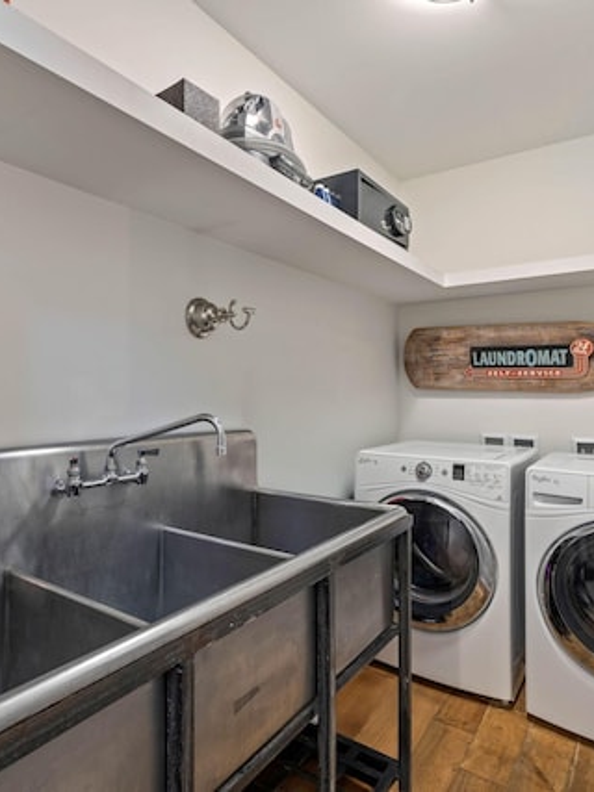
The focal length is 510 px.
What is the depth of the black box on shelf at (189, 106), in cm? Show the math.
Endpoints: (157, 93), (218, 130)
Actual size ≈ 17.2 cm
Size in pixels = √((218 - 157)² + (130 - 93)²) = 71 px
Distance from the camera = focal length × actual size / size in pixels = 510 × 17.2 / 71 = 123.5 cm
